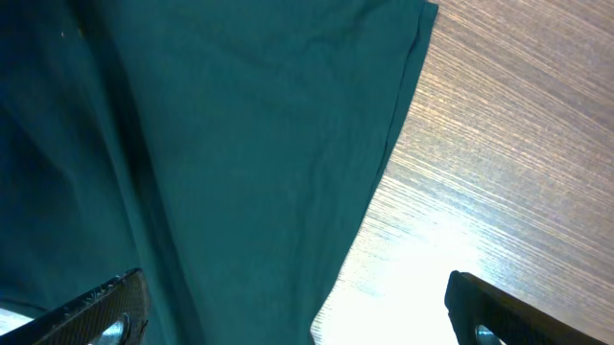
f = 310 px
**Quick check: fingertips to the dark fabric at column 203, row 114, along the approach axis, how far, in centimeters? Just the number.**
17.9

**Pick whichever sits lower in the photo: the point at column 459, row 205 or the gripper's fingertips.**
the gripper's fingertips

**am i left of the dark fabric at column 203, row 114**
nope

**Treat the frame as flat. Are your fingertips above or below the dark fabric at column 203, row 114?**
below

